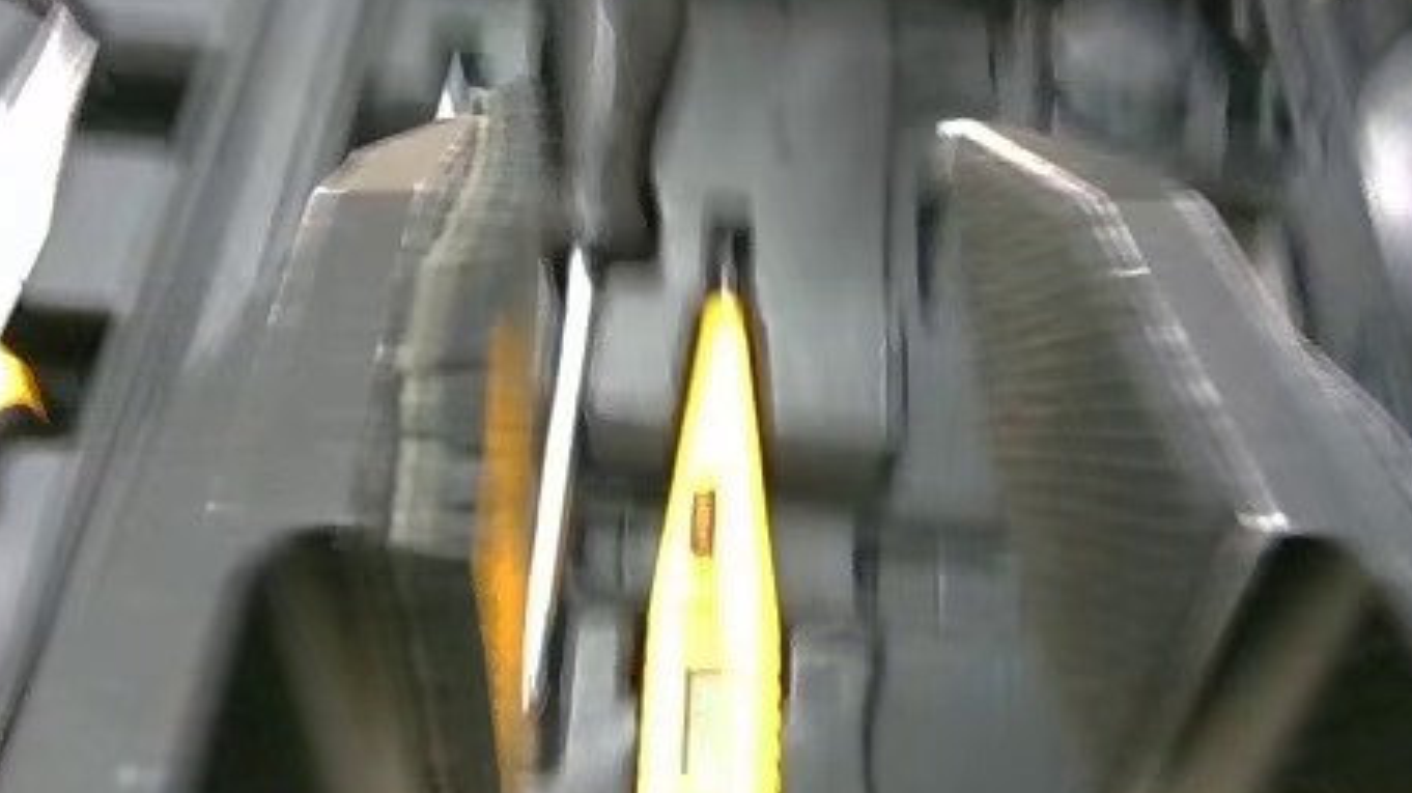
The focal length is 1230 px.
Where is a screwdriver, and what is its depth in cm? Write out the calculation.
Pixel: (707, 747)
Edges: (654, 583), (772, 583)
Span in the image = 772 − 654 = 118 px
Real span ≈ 1.7 cm
Depth = focal length × real span / span in the image = 1230 × 1.7 / 118 = 17.7 cm
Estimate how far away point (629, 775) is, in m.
0.17
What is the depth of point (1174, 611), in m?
0.06
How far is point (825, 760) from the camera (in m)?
0.17
